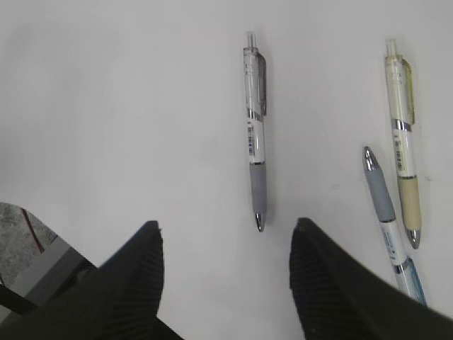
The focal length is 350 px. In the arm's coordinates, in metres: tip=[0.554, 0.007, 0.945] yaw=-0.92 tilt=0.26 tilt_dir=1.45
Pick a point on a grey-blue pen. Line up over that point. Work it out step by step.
Grey-blue pen: pixel (405, 269)
Where the gripper would land: (257, 143)
Error right in the picture ≈ 0.111 m
Error up in the picture ≈ -0.088 m
Picture right, in the arm's axes = (cos(yaw), sin(yaw)) = (cos(-0.92), sin(-0.92)) = (0.606, -0.796)
Picture up, in the arm's axes = (-sin(yaw), cos(yaw)) = (0.796, 0.606)
Move = error right × picture right + error up × picture up = 0.111 × (0.606, -0.796) + (-0.088) × (0.796, 0.606) = (-0.003, -0.142) m
New position = tip + move = (0.554, 0.007) + (-0.003, -0.142) = (0.551, -0.135) m
Distance to move = √((-0.003)² + (-0.142)²) = 0.142 m
Lined up before the move (within 0.02 m)? 0.142 ≥ 0.02, so no
